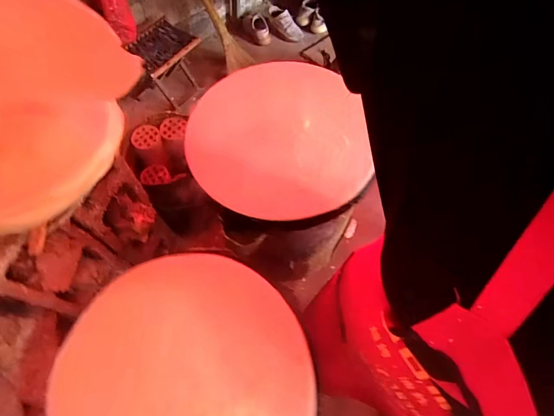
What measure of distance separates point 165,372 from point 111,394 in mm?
83

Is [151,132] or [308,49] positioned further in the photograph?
[308,49]

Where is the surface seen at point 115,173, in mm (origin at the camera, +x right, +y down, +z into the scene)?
(-403, -87, 846)

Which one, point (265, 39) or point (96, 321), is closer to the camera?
point (96, 321)

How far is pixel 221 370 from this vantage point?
1.583 ft

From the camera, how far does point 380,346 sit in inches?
16.22

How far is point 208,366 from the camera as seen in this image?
484 millimetres

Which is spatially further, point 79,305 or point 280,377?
point 79,305

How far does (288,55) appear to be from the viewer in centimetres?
200.0

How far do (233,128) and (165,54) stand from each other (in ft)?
3.55

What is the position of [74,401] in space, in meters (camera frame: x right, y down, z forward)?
(-0.290, 0.275, 0.482)

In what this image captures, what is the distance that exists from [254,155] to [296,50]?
5.115 ft

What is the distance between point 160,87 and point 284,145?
125.1 centimetres

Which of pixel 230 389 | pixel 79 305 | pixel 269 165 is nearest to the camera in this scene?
pixel 230 389

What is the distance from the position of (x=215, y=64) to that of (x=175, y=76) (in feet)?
0.72

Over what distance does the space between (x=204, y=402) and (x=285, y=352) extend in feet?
0.42

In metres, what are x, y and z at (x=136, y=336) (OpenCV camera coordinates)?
(-0.209, 0.189, 0.503)

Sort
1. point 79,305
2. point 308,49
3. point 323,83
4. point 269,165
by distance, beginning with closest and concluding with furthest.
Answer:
point 269,165, point 323,83, point 79,305, point 308,49

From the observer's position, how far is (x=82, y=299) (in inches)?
34.92

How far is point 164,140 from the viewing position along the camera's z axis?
3.749 feet

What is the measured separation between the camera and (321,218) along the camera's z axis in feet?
1.99

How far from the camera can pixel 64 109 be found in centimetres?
67.2

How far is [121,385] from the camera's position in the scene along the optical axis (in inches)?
19.12
